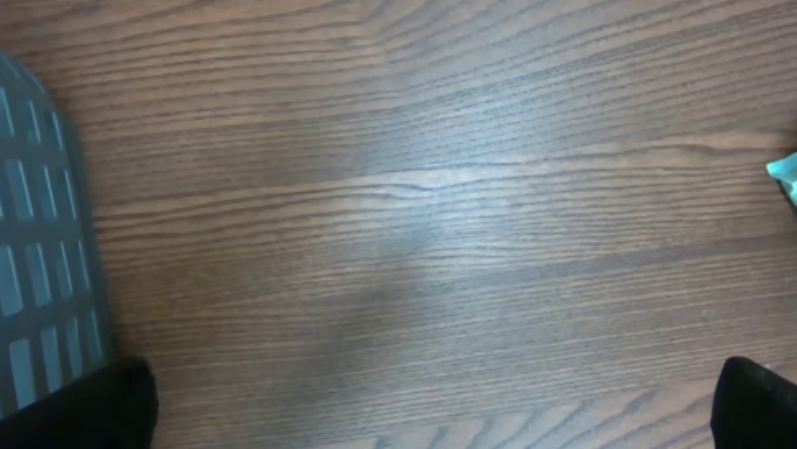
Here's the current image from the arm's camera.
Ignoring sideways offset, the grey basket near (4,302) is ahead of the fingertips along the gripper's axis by 0.090 m.
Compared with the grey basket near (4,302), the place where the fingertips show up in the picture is lower.
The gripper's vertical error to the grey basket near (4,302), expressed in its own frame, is 0.050 m down.
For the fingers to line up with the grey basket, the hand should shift 0.158 m left.
